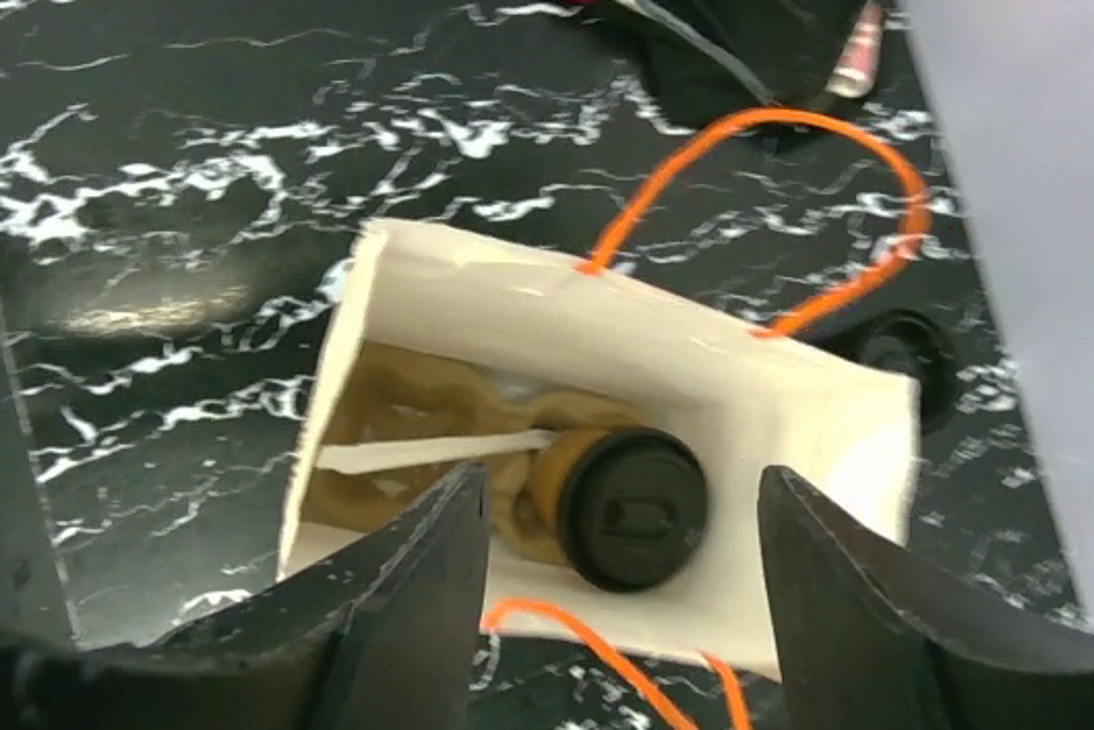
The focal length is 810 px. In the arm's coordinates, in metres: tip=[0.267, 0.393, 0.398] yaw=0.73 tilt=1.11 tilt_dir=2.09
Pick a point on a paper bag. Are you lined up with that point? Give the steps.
Paper bag: at (751, 402)
Going straight down, the gripper lands at: (387, 519)
Error right in the picture ~ 0.152 m
Error up in the picture ~ 0.053 m
Picture right, in the arm's axes = (cos(yaw), sin(yaw)) = (cos(0.73), sin(0.73)) = (0.745, 0.667)
Picture up, in the arm's axes = (-sin(yaw), cos(yaw)) = (-0.667, 0.745)
Move = error right * picture right + error up * picture up = 0.152 * (0.745, 0.667) + 0.053 * (-0.667, 0.745) = (0.078, 0.141) m
Target = tip + move = (0.267, 0.393) + (0.078, 0.141) = (0.345, 0.534) m
Length of the move = sqrt(0.078**2 + 0.141**2) = 0.161 m
Lined up (within 0.02 m)? 0.161 >= 0.02, so no
